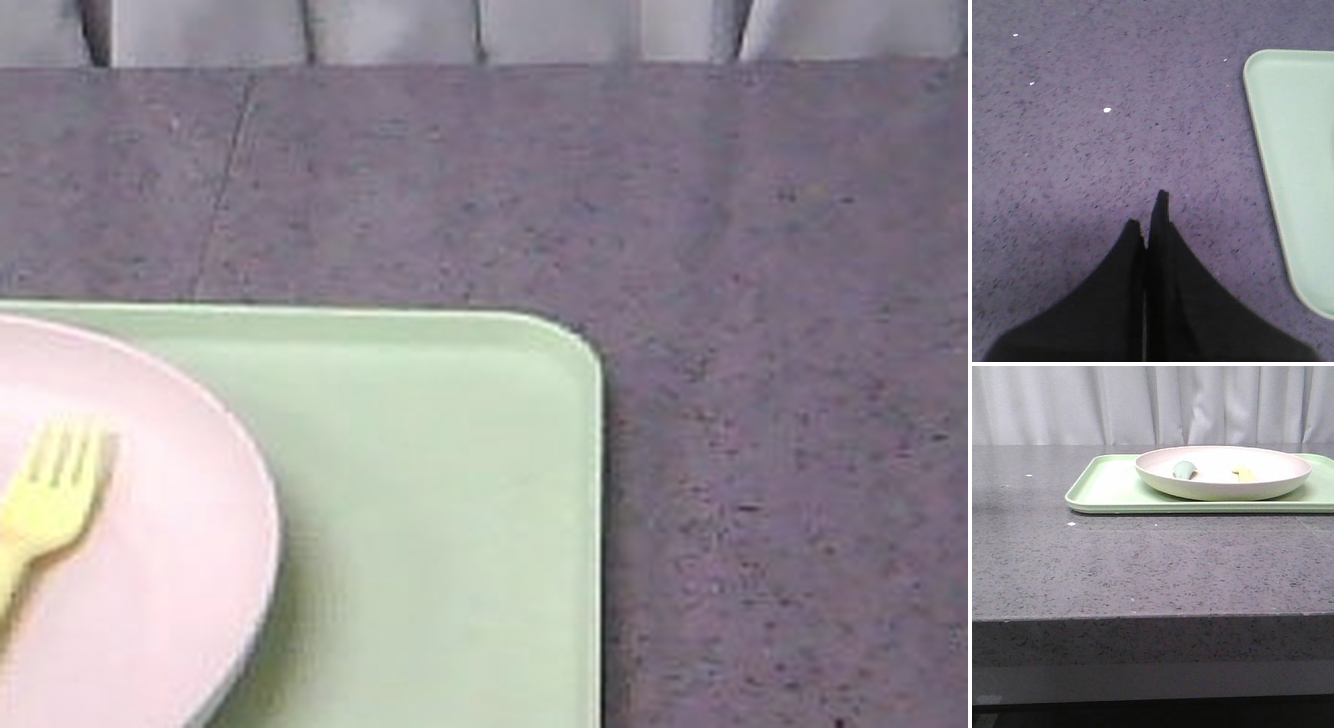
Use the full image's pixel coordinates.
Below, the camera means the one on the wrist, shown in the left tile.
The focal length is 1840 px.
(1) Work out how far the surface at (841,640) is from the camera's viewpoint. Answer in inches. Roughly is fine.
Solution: roughly 18in
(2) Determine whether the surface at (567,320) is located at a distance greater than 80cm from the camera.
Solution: nope
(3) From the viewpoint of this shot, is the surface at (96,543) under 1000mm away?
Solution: yep
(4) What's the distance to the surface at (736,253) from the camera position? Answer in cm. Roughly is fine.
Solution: roughly 63cm
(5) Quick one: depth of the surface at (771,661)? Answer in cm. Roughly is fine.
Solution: roughly 46cm
